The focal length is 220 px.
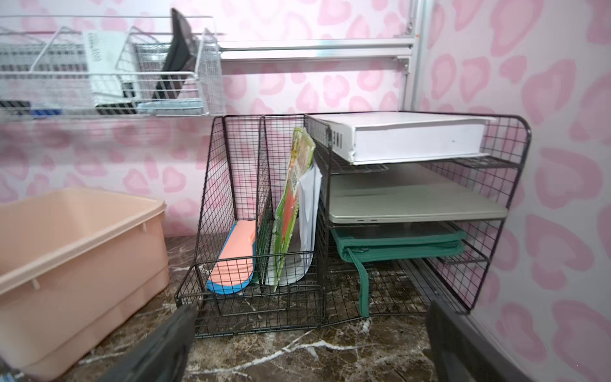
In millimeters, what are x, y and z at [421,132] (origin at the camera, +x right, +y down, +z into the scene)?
(133, -62, 255)

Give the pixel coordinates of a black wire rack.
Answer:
[241, 158]

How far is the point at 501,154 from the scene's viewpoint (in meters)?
0.30

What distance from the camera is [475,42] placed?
0.36 m

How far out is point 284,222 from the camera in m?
0.40

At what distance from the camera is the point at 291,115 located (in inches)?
19.64

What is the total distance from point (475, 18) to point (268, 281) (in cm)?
52.2

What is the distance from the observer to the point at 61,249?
231 millimetres

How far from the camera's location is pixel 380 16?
47.9 cm

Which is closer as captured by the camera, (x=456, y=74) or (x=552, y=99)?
(x=552, y=99)

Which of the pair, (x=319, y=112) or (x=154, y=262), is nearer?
(x=154, y=262)

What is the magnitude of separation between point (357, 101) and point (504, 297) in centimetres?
42.5

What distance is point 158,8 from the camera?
42.6 centimetres

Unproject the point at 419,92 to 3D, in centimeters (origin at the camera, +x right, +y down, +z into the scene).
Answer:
(25.1, -20.1, 49.1)

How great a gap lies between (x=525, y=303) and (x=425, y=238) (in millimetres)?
154

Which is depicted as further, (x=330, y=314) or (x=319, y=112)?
(x=319, y=112)

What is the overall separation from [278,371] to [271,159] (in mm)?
388

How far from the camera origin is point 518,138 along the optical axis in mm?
278
